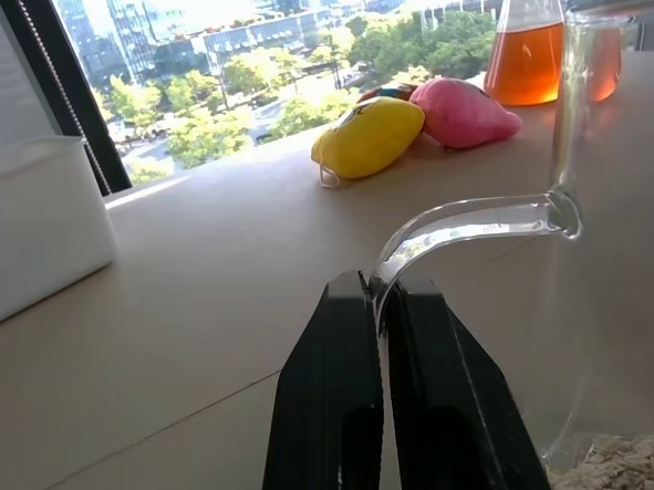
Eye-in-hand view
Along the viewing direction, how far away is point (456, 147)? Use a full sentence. Point (456, 147) has a depth from the camera of 0.387 meters.
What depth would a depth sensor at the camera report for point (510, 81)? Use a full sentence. Point (510, 81) lies at roughly 0.457 meters from the camera.
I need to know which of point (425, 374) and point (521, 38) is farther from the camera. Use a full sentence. Of point (425, 374) and point (521, 38), the one with the larger depth is point (521, 38).
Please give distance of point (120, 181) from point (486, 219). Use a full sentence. distance from point (120, 181) to point (486, 219) is roughly 0.612 meters
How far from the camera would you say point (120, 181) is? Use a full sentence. Along the camera's viewing axis, point (120, 181) is 0.606 meters out.
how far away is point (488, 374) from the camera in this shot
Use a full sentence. In this image, the depth of point (488, 374) is roughly 0.065 meters.
